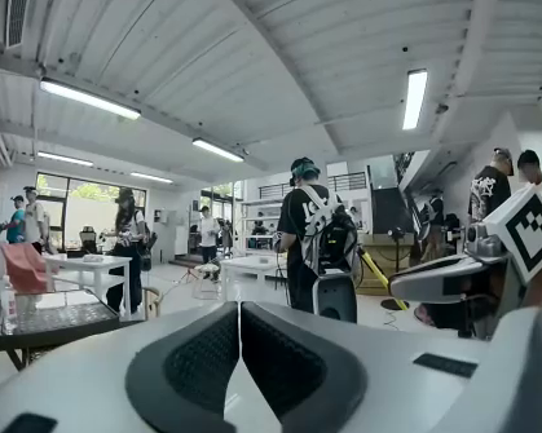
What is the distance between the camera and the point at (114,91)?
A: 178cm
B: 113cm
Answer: A
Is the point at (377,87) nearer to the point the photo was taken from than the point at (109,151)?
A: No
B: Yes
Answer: B
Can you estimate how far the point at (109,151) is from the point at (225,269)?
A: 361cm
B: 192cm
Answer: A
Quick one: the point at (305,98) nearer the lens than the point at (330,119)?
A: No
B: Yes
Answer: B
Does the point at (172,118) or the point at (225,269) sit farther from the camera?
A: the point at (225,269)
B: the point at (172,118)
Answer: B
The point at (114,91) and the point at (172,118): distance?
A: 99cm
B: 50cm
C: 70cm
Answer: A
